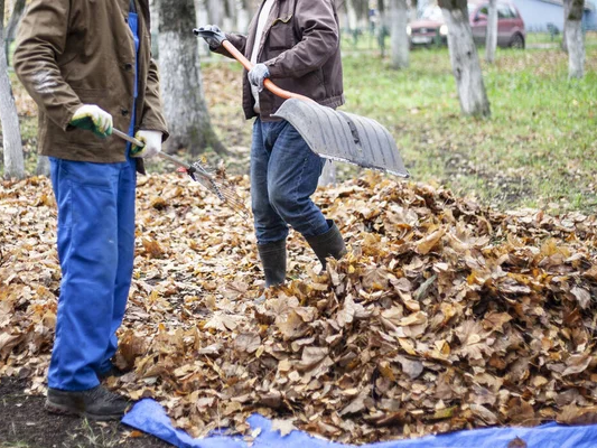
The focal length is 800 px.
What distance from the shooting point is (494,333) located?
3.66m

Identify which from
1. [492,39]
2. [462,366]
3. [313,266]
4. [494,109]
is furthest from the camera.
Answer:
[492,39]

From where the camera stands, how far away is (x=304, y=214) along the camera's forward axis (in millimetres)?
4277

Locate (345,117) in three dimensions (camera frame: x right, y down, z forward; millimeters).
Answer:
(250, -567, 4254)

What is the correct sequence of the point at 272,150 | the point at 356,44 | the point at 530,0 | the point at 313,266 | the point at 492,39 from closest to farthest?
1. the point at 272,150
2. the point at 313,266
3. the point at 492,39
4. the point at 356,44
5. the point at 530,0

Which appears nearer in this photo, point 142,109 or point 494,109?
point 142,109

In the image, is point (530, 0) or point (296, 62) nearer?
point (296, 62)

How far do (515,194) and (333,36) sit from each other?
171 inches

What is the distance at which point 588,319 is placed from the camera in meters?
3.84

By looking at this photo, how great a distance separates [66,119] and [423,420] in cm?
190

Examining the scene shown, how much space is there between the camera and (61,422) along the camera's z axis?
3.51m

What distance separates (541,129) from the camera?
11138 mm

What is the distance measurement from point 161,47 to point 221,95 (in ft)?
22.7

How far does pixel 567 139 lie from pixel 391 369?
7.56 metres

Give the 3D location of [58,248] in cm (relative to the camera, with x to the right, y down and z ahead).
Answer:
(-103, 10, 347)

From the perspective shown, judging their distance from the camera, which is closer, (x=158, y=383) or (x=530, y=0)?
(x=158, y=383)

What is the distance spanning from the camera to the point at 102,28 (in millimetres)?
3306

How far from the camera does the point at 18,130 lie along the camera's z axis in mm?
9300

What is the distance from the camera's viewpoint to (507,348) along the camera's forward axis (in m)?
3.60

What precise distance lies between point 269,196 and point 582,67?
1375 cm

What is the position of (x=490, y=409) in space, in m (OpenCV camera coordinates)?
(0.81, 0.78, 3.37)

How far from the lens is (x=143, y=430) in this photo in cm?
344

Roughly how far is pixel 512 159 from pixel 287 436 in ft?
22.8
